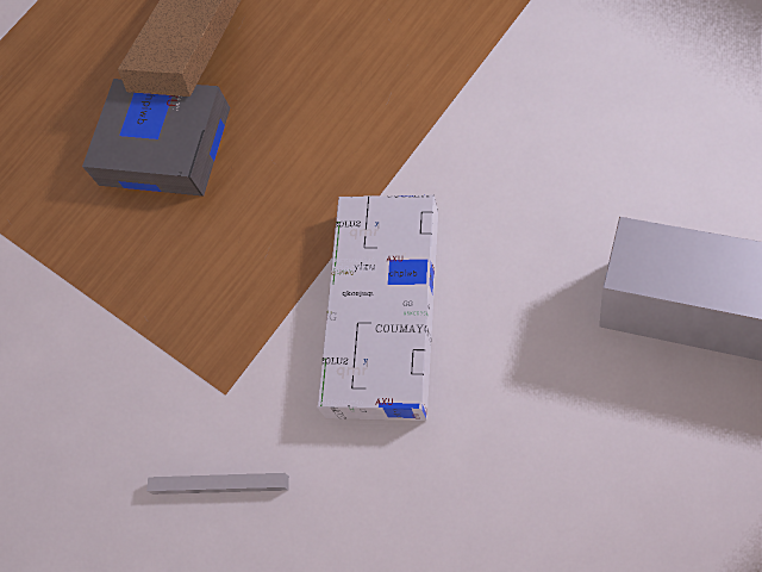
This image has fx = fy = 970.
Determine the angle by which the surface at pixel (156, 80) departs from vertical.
Roughly 15 degrees
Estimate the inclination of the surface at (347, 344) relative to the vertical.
Roughly 90 degrees
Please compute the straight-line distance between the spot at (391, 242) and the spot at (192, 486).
Roughly 24 cm
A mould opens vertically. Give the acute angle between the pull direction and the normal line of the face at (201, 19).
Roughly 15 degrees
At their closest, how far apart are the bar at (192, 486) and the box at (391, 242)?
Roughly 5 cm
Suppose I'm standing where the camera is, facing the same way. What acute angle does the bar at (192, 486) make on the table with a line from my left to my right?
Roughly 0 degrees
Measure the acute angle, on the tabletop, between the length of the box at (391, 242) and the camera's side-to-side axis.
Roughly 86 degrees
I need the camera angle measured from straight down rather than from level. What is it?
Roughly 26 degrees
